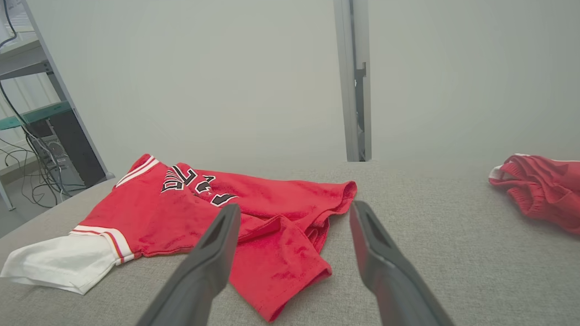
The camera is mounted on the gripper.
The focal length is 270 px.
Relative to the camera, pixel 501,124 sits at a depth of 639 millimetres.
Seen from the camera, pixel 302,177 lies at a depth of 442 millimetres.
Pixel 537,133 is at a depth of 623 millimetres.
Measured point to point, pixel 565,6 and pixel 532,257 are 591 millimetres apart.
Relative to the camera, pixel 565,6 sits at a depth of 522 millimetres.
